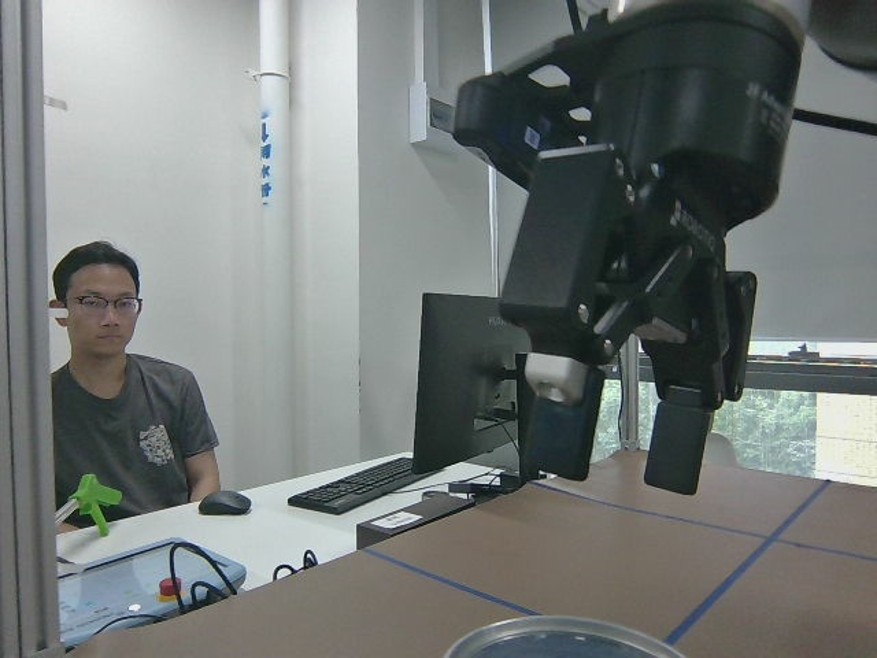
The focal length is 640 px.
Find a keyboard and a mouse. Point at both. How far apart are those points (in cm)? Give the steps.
Keyboard: pixel (336, 496), depth ≈ 136.4 cm
Mouse: pixel (224, 501), depth ≈ 130.9 cm
Offset in the image plane ≈ 22.2 cm
Depth offset = 136.4 - 130.9 = 5.5 cm
Straight-line distance = sqrt(offset in the image plane^2 + depth offset^2) = sqrt(22.2^2 + 5.5^2) = 22.9 cm
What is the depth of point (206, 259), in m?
2.639
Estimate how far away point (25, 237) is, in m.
0.522
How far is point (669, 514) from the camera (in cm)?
97.7
